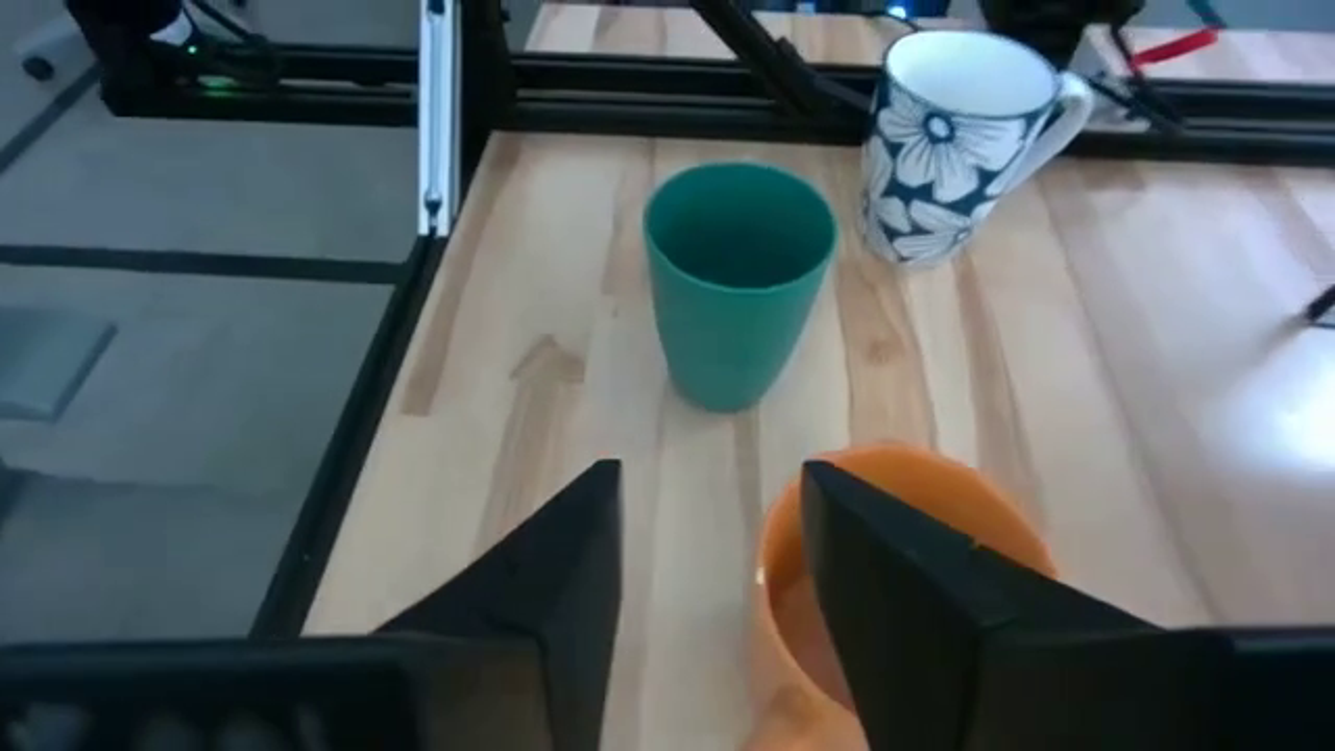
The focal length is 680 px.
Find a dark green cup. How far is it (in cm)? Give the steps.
Location: (739, 220)
Edge pixels: (740, 163), (740, 409)
Span in the image = 409 - 163 = 246 px
Real span ~ 11.4 cm
Distance = focal length * real span / span in the image = 680 * 11.4 / 246 = 31.5 cm
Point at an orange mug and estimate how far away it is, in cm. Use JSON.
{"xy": [799, 691], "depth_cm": 18.0}
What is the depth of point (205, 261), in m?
1.561
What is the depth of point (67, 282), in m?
1.523
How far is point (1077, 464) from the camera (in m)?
0.321
